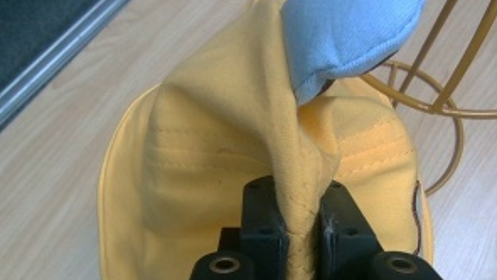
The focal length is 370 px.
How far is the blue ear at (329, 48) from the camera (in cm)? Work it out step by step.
Physical span ≈ 2.8 cm
Opposite edges: (285, 48), (400, 48)
Span in the image = 400 − 285 = 115 px
Distance from the camera = focal length × physical span / span in the image = 370 × 2.8 / 115 = 9.0 cm
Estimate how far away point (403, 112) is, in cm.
37.2
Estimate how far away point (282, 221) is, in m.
0.087
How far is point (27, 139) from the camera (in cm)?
38.4
